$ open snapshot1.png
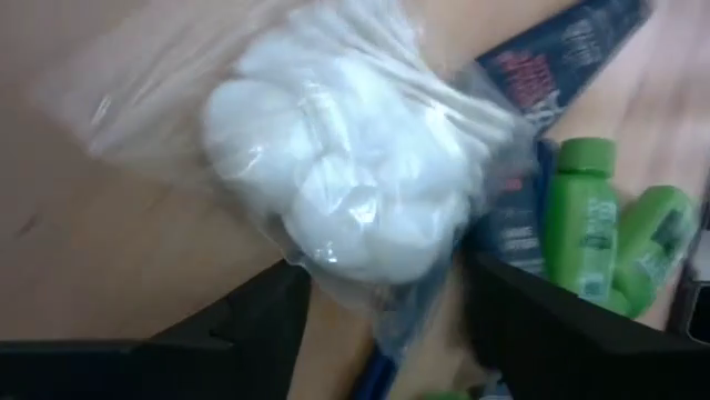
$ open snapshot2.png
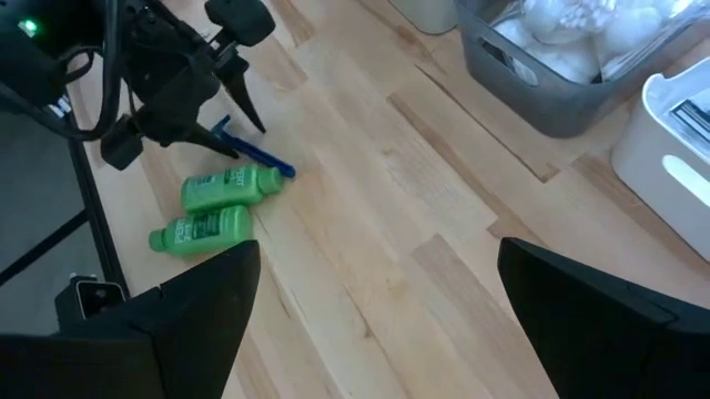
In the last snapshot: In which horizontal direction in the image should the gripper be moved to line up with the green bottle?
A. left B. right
A
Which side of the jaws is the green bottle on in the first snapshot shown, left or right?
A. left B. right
B
